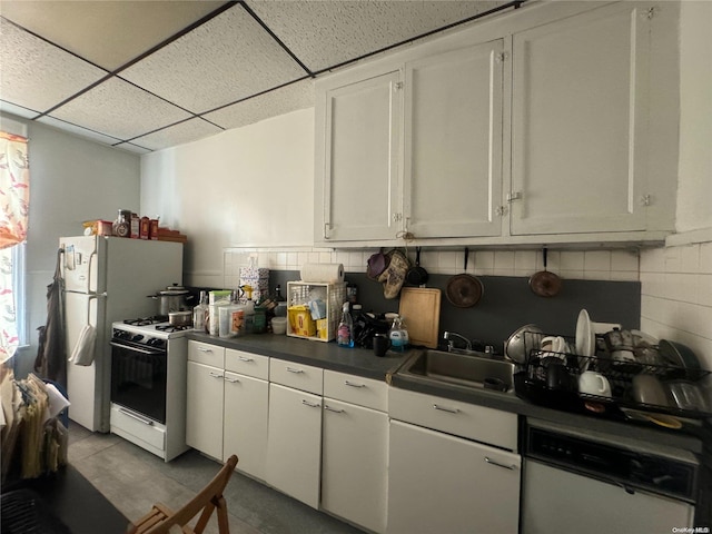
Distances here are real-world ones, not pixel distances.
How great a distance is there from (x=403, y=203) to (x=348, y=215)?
35 cm

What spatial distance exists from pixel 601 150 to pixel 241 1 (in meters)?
1.69

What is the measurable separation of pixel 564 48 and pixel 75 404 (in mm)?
3936

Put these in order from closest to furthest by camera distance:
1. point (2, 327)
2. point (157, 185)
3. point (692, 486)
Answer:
point (692, 486) < point (2, 327) < point (157, 185)

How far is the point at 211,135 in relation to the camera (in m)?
2.62

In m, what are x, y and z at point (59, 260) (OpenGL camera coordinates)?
(-2.46, 0.05, -2.29)

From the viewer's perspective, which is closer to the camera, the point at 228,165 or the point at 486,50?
the point at 486,50

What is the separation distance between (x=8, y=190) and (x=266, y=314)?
2.26 metres

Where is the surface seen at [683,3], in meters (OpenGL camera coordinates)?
(1.21, 0.97, -1.02)

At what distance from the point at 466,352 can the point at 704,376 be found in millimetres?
840

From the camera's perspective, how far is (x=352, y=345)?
1.66 meters

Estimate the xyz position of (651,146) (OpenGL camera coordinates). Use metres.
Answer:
(1.14, 0.47, -1.07)

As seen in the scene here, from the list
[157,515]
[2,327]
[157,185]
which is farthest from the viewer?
[157,185]

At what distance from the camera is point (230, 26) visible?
54.5 inches

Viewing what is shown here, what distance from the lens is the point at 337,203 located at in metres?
1.70

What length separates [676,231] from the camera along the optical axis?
1.04 metres

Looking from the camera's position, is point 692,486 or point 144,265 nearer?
point 692,486

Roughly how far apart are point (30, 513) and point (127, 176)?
3.33 meters

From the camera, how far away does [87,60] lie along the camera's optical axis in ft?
5.37

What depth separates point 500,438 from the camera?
1.04 m

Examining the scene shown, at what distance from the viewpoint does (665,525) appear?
0.82 m

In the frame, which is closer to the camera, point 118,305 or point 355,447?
point 355,447

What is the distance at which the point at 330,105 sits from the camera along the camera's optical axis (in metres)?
1.71
